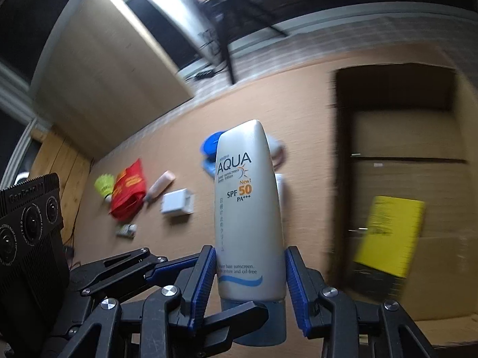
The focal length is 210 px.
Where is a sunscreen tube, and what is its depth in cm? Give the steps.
Position in the image: (248, 199)
Edges: (215, 236), (282, 231)
Size in the image = sqrt((282 - 215)^2 + (236 - 231)^2) = 67 px
True size: about 4.2 cm
Depth = focal length * true size / size in the image = 210 * 4.2 / 67 = 13.2 cm
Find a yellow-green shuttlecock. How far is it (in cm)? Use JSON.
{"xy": [104, 184], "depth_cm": 46.4}
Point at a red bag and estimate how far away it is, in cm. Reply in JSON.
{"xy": [129, 189], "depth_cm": 37.9}
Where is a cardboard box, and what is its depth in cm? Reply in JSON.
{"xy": [398, 97], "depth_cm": 18.1}
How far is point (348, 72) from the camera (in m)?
0.184
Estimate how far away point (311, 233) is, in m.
0.213
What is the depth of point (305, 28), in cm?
36.0
